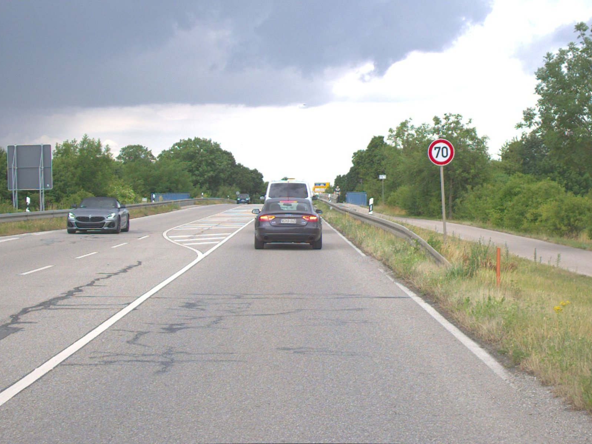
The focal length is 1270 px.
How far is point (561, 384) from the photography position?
32.0 ft

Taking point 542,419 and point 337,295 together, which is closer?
point 542,419

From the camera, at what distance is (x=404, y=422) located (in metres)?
8.45

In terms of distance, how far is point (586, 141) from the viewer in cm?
3597

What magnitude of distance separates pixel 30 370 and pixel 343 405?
3.15 m

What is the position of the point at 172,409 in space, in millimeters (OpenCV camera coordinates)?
(-873, 1313, 8953)

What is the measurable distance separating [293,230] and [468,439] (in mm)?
25180

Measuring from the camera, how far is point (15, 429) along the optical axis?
8.13m

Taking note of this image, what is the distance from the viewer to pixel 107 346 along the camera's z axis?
1246 cm

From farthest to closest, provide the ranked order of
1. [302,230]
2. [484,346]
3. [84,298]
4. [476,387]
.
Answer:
1. [302,230]
2. [84,298]
3. [484,346]
4. [476,387]

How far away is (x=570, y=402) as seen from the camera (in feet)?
30.1

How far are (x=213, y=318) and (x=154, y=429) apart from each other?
6916mm

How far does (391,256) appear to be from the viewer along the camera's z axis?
28.1m

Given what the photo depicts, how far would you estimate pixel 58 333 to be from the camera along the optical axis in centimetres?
1361

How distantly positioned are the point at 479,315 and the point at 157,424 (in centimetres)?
669

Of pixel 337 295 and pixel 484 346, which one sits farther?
pixel 337 295

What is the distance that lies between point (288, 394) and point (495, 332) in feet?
12.9

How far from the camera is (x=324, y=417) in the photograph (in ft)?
28.5

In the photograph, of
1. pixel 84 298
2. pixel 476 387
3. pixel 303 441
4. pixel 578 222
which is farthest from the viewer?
pixel 578 222

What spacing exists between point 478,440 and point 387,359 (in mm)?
3841

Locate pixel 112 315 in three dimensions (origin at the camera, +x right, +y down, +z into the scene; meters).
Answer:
(-2.26, 1.14, 15.58)

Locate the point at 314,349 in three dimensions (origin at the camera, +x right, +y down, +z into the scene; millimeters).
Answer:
(176, 1231, 12313)
